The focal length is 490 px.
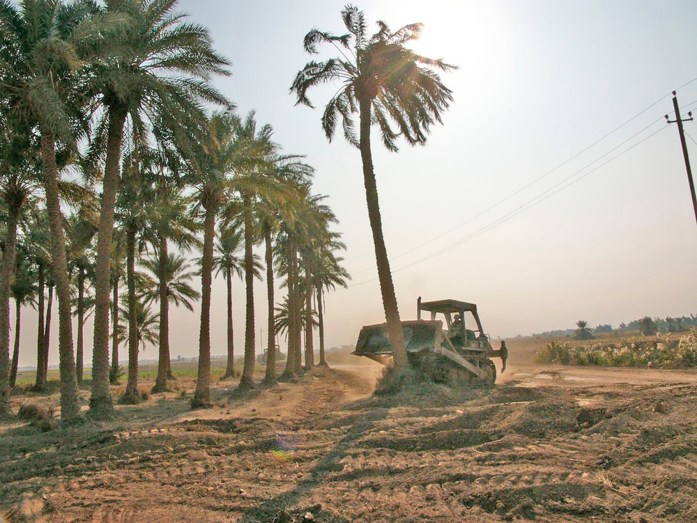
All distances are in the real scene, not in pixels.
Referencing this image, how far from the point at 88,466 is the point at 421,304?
46.6 ft

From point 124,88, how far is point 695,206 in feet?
73.1

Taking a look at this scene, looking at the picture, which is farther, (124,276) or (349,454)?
(124,276)

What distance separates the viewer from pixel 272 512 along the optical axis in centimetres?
566

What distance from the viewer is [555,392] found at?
46.1ft

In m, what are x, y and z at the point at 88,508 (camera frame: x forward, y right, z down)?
(6.05, -3.22, 3.06)

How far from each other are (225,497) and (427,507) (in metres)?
2.57

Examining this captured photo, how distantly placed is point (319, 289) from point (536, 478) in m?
41.8

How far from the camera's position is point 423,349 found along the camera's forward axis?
17.0 metres

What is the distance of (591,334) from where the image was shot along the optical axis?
230 feet

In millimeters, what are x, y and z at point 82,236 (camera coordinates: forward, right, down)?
(22344, -12162, -1132)

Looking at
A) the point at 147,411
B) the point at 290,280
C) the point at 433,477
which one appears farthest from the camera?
the point at 290,280

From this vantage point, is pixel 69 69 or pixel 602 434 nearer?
pixel 602 434

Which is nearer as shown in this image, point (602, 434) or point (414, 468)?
point (414, 468)

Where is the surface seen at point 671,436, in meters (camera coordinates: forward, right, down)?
(7.63, 5.05, 2.74)

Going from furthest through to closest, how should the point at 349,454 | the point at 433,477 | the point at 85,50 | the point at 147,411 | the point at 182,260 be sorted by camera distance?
1. the point at 182,260
2. the point at 147,411
3. the point at 85,50
4. the point at 349,454
5. the point at 433,477

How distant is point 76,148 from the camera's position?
13.7m

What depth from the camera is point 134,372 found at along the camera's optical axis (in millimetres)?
21234

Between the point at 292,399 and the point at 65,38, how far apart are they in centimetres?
1356

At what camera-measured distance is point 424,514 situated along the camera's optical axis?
5.31m

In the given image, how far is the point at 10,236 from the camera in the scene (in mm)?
17391

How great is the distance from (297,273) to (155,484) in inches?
1020

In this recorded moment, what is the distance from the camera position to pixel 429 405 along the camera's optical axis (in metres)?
12.9
